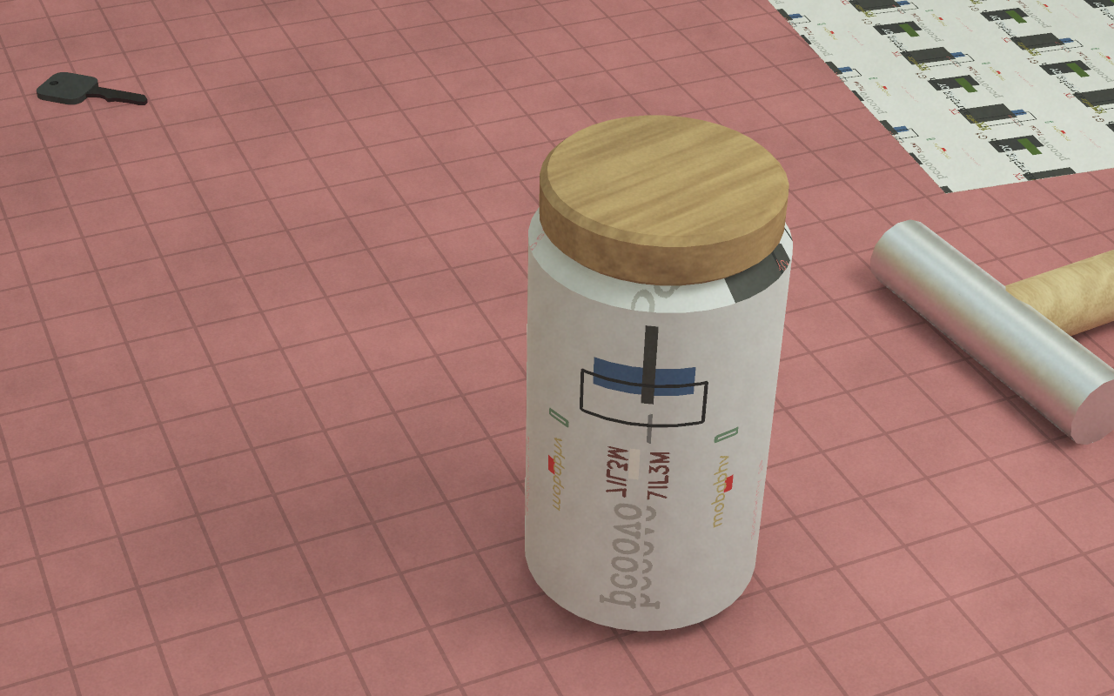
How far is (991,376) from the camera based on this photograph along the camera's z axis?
0.619 m

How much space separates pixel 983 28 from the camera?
843 mm

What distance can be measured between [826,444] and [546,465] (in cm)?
13.5

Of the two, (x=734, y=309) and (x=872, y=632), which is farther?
(x=872, y=632)

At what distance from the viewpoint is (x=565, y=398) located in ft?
1.536

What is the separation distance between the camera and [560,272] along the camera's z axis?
0.450 m

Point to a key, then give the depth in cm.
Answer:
(82, 90), 77.0 cm

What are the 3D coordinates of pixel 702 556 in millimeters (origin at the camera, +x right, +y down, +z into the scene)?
(41, 59, 494)

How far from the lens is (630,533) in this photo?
19.07 inches

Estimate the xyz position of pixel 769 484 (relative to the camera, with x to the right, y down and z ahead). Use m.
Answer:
(0.070, 0.045, 0.569)

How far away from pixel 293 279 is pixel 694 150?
23.9 cm

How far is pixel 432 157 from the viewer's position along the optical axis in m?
0.734

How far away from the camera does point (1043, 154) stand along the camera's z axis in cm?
74.6

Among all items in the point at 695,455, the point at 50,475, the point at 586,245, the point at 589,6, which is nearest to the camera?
the point at 586,245

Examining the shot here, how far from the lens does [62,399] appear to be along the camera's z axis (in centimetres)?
59.8

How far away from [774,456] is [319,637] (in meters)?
0.166

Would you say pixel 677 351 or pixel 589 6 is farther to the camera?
pixel 589 6

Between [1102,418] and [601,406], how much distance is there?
0.693 ft
